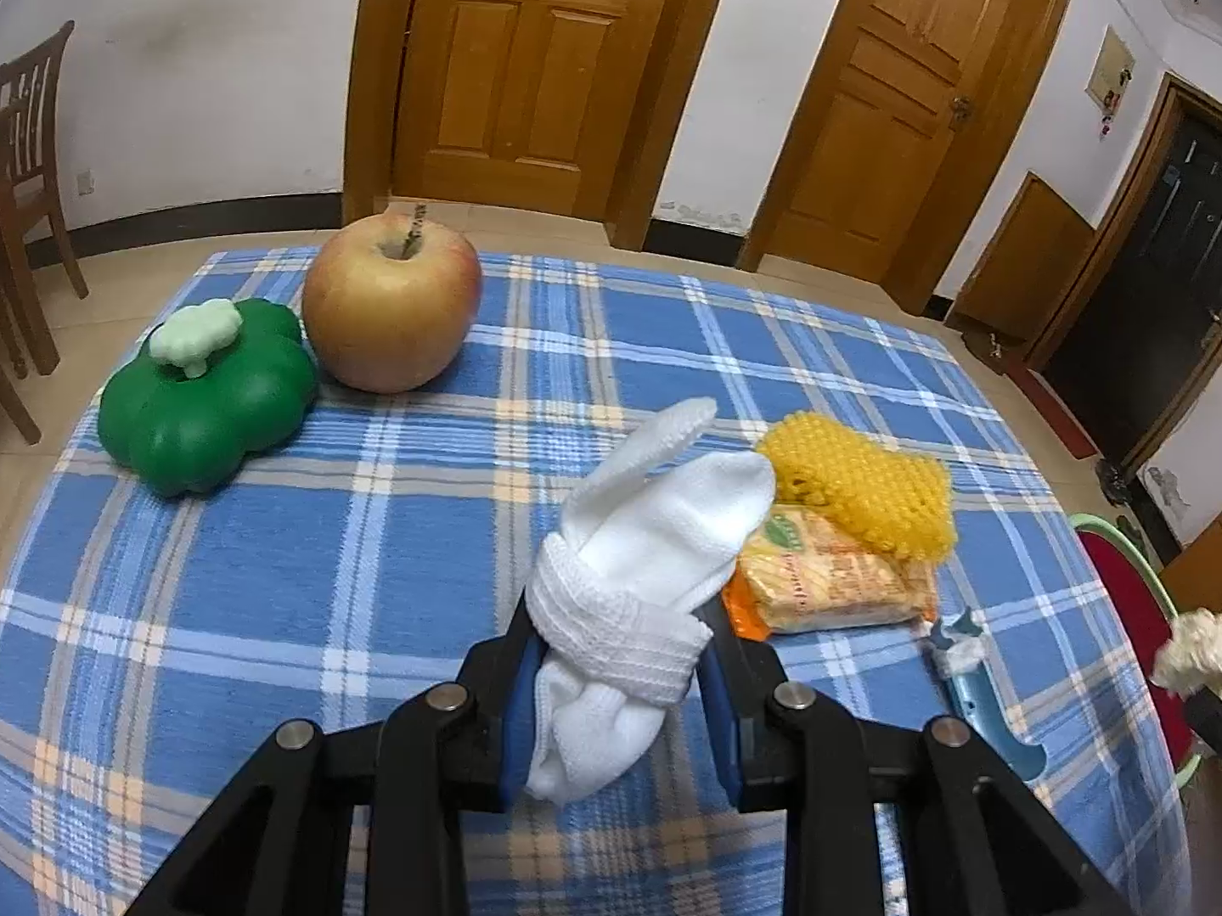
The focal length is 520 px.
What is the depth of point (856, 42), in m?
1.27
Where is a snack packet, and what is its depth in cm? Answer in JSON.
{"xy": [830, 579], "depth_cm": 15.0}
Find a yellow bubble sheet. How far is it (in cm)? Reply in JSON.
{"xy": [864, 488], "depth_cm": 16.8}
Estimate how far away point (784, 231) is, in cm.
188.4
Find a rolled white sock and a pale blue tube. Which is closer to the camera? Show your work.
Rolled white sock: pixel (650, 548), depth ≈ 10.3 cm
Pale blue tube: pixel (983, 693), depth ≈ 14.7 cm
Compare the depths: 10.3 < 14.7
Answer: rolled white sock
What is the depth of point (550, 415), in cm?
20.0
